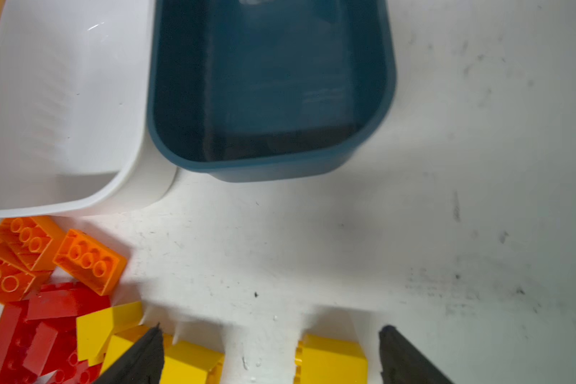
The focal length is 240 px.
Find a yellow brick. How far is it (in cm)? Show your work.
Position in the image: (331, 376)
Opposite edges: (295, 374), (367, 380)
Span in pixels = √((367 - 295)² + (380 - 374)²) = 72 px
Physical span ≈ 4.2 cm
Depth = focal length · physical span / span in pixels = 240 · 4.2 / 72 = 14.0 cm
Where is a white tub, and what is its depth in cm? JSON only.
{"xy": [63, 154], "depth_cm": 25.7}
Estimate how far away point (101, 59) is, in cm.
27.8
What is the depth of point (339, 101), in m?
0.210
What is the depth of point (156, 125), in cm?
16.6
